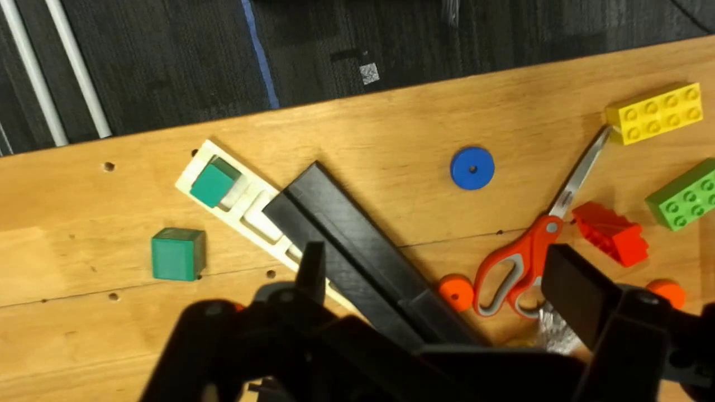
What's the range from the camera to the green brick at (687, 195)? 35.4 centimetres.
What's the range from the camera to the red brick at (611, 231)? 32.9 centimetres.
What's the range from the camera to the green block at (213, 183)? 34.0 centimetres.
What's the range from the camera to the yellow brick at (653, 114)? 33.6 centimetres.
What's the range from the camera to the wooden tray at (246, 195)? 36.9 centimetres.
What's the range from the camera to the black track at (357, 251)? 36.9 centimetres.
